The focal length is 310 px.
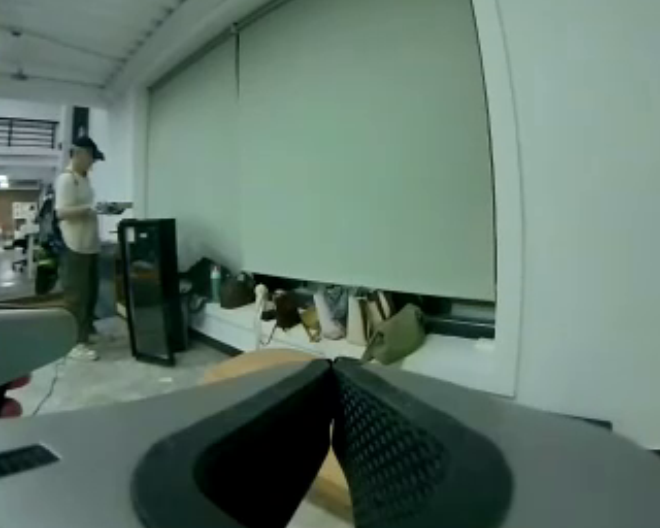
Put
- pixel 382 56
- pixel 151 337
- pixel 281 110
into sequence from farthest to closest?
pixel 151 337, pixel 281 110, pixel 382 56

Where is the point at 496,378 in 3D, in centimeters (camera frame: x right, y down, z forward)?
(66.9, 48.8, 119.3)

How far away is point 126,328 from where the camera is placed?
2.766 meters

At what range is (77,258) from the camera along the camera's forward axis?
2.040m

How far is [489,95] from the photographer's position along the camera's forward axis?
101.0cm

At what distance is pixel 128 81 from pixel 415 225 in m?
3.657

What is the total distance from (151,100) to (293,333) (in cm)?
323.7

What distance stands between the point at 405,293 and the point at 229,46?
2.374m

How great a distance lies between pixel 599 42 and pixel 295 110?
1.650 meters

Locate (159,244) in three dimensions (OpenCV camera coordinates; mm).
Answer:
(-1198, -106, 2056)

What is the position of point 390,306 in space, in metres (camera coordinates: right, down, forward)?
(0.319, 0.228, 1.653)

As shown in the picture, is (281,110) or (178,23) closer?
(281,110)

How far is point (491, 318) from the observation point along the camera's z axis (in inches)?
62.67

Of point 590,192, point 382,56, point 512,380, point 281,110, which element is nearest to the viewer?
point 590,192

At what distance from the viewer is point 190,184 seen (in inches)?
104.87

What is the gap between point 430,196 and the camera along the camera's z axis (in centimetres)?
142.9

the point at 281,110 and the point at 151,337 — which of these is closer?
the point at 281,110

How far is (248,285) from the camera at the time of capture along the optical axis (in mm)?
2364

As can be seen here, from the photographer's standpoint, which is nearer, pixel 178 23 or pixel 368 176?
pixel 368 176

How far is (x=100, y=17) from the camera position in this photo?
6.363 ft

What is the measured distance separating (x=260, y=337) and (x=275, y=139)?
1304 mm

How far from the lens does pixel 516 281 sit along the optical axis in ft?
3.587

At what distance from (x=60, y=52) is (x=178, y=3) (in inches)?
64.23
